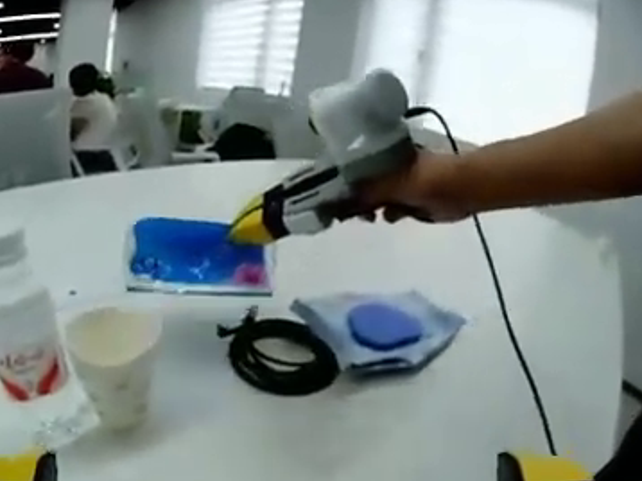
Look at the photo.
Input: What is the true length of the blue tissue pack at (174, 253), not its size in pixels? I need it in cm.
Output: about 14.3 cm
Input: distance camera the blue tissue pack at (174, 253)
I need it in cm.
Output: about 36.1 cm
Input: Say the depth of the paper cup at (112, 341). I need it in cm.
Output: about 27.0 cm
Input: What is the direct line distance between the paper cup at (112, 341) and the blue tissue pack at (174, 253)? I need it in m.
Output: about 0.118 m
